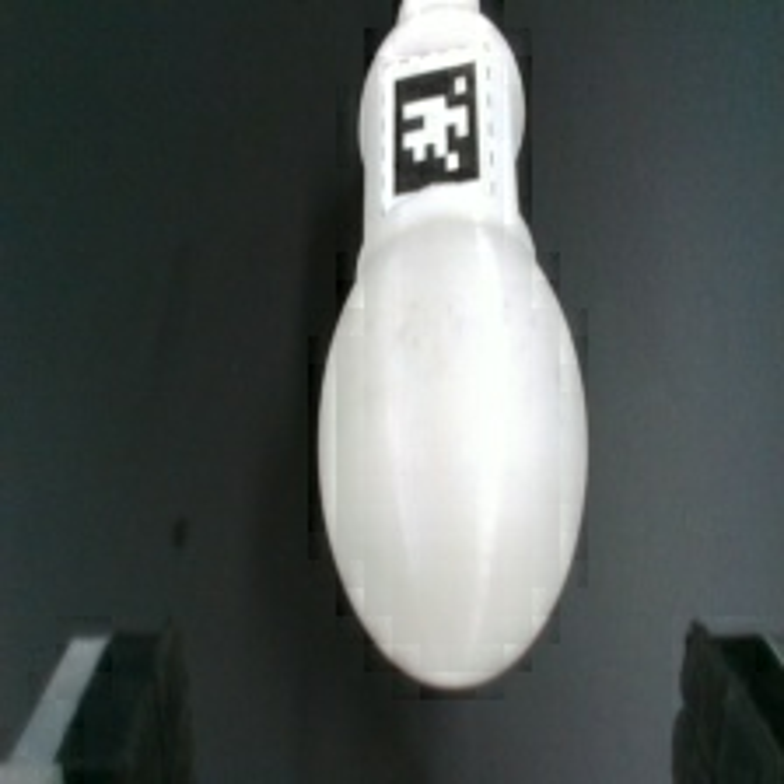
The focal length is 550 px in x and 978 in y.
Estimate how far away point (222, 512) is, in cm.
15.4
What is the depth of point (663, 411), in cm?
16.3
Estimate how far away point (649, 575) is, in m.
0.154
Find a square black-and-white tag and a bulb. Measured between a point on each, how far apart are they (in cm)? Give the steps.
Square black-and-white tag: at (439, 131), depth: about 13.0 cm
Bulb: at (449, 421), depth: about 10.6 cm
Difference in the image plane: about 3.8 cm
Depth difference = 13.0 - 10.6 = 2.4 cm
Distance = sqrt(difference in the image plane^2 + depth difference^2) = sqrt(3.8^2 + 2.4^2) = 4.5 cm
